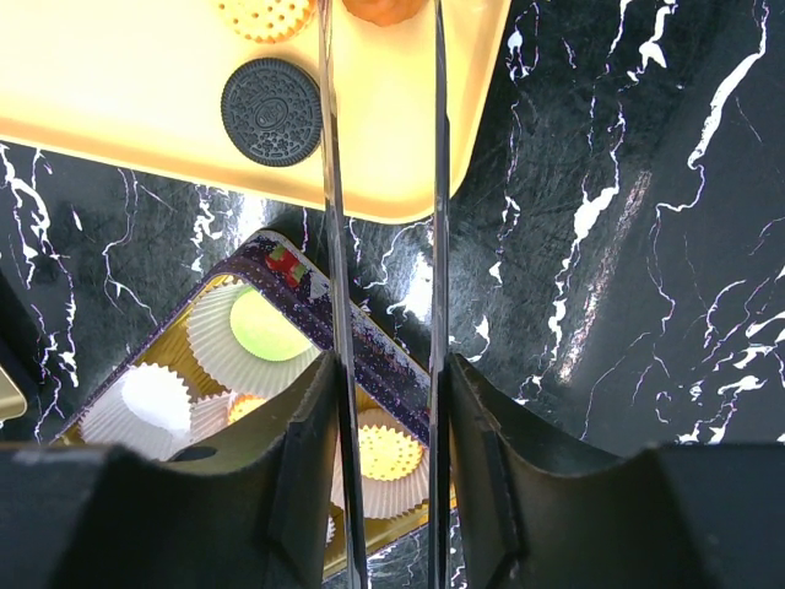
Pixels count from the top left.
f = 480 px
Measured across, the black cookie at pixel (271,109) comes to 4.5 cm.
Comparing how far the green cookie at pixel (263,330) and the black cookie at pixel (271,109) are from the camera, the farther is the green cookie.
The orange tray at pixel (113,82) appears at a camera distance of 22.0 cm.
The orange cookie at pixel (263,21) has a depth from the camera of 19.5 cm.
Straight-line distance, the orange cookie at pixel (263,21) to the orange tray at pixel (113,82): 8.2 cm.
